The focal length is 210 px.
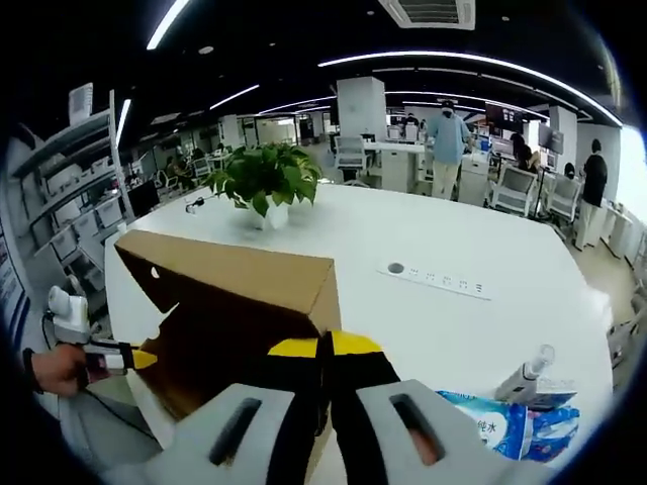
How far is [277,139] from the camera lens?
587.7cm

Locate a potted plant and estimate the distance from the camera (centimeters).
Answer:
(265,183), 60.7 centimeters

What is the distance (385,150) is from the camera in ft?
9.34

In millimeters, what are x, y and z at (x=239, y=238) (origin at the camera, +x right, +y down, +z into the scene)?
(-291, 0, 689)

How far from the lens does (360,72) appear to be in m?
4.11

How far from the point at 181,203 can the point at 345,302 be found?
4.567 feet

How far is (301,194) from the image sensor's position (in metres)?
0.69

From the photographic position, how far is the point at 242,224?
2.606 feet

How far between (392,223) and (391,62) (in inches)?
188.22

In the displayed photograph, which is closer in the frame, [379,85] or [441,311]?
[441,311]

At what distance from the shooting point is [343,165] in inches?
128.34

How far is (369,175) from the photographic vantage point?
11.578ft

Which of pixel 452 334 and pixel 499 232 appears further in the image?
pixel 499 232

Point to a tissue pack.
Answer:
(506, 424)

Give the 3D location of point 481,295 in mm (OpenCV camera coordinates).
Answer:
(345, 124, 363)

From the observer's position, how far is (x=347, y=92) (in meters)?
4.53

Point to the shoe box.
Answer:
[238,293]

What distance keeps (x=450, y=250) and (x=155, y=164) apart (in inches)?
269.45

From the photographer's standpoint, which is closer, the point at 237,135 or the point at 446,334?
the point at 446,334

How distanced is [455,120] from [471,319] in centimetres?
245.2
